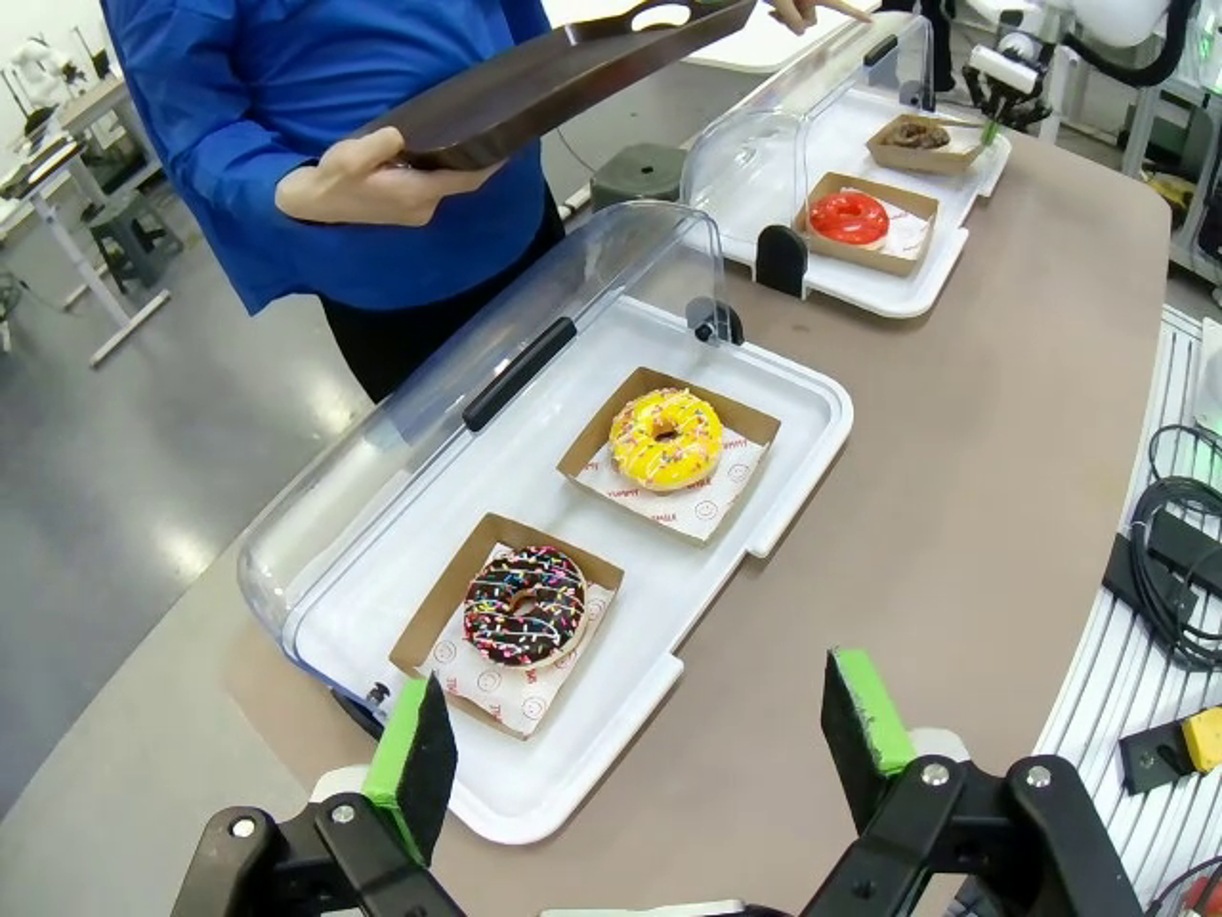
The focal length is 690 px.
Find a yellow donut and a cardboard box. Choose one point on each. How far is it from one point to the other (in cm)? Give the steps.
Yellow donut: pixel (669, 430), depth ≈ 57.4 cm
Cardboard box: pixel (739, 419), depth ≈ 57.8 cm
Offset across the image ≈ 6.1 cm
Depth offset = 57.8 - 57.4 = 0.4 cm
Total distance = √(offset across the image² + depth offset²) = √(6.1² + 0.4²) = 6.1 cm
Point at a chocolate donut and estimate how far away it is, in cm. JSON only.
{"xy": [524, 610], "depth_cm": 49.2}
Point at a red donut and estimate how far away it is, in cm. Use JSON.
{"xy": [850, 218], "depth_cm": 68.2}
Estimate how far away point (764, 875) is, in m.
0.393
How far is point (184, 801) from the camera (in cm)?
134.0
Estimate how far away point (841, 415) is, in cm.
55.6
